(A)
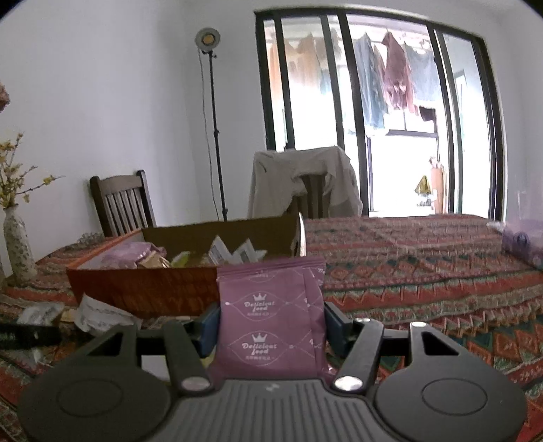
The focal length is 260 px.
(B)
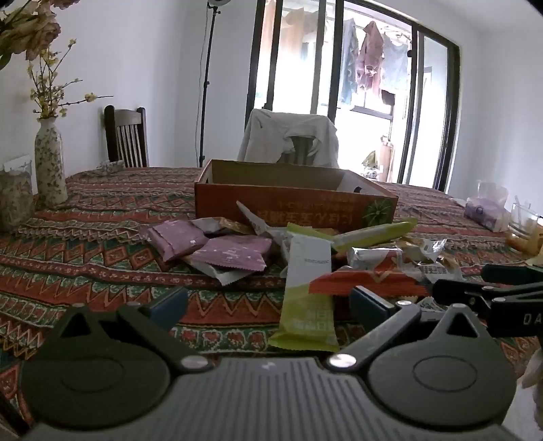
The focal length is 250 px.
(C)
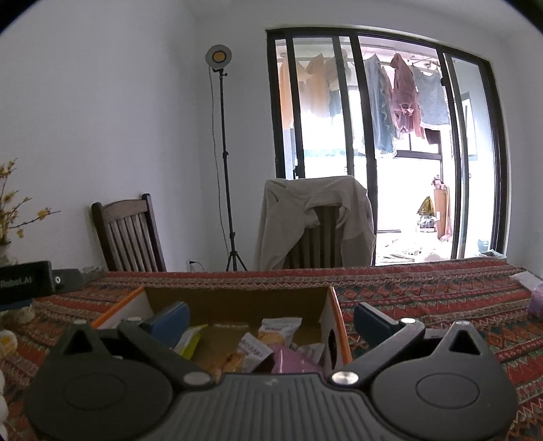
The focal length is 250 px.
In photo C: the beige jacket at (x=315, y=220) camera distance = 3.7 feet
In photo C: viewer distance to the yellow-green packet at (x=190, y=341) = 1.0 feet
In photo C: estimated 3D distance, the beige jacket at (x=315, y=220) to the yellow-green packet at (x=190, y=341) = 3.0 feet
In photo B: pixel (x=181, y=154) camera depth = 6.3 feet
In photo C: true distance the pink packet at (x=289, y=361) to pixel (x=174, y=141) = 5.1 feet
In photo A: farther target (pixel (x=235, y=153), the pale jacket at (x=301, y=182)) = Pixel (x=235, y=153)
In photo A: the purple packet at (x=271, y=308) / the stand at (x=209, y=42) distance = 6.4 feet
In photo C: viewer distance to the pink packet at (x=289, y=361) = 0.8 feet
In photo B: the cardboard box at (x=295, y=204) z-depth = 1.2 feet
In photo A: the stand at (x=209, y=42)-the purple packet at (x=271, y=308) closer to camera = The purple packet
